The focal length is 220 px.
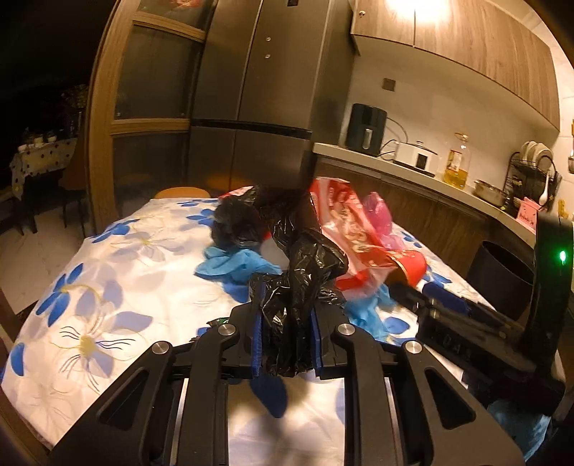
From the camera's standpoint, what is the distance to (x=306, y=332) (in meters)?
0.09

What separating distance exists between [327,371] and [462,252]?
1168 mm

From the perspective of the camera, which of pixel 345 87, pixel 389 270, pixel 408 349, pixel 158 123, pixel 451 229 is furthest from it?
pixel 345 87

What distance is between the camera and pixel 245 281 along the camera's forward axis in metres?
0.24

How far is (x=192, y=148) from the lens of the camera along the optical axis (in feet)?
3.71

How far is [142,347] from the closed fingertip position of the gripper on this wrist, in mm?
129

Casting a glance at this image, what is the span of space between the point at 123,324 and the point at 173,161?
50.75 inches

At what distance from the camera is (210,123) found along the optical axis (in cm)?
103.4

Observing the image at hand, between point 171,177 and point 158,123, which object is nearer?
point 158,123

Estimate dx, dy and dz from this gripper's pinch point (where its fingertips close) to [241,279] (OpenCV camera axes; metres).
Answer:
(-0.049, 0.015, 0.111)

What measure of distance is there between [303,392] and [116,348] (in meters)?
0.15

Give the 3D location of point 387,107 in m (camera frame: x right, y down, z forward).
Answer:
(0.690, -0.858, 1.204)

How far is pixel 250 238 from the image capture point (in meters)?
0.26

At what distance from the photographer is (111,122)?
675mm

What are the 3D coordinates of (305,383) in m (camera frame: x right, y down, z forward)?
(0.016, 0.117, 0.147)

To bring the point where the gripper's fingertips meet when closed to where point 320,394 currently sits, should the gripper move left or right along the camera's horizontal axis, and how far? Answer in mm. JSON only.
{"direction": "right", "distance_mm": 28}

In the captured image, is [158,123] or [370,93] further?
[370,93]

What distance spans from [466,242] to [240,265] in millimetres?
1106

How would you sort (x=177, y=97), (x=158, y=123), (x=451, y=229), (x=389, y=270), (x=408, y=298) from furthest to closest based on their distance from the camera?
(x=177, y=97), (x=158, y=123), (x=451, y=229), (x=389, y=270), (x=408, y=298)

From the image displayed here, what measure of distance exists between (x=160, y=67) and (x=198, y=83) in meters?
0.26

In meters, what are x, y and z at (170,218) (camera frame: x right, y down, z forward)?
(-0.209, -0.029, 0.367)

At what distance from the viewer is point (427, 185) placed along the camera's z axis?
0.82 metres

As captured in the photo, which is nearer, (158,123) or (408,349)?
(408,349)

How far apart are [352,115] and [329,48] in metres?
0.49

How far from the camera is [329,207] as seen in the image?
284 millimetres

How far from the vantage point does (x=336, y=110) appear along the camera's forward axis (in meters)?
1.15

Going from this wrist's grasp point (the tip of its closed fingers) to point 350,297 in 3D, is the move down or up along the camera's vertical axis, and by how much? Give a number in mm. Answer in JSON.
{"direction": "down", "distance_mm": 31}
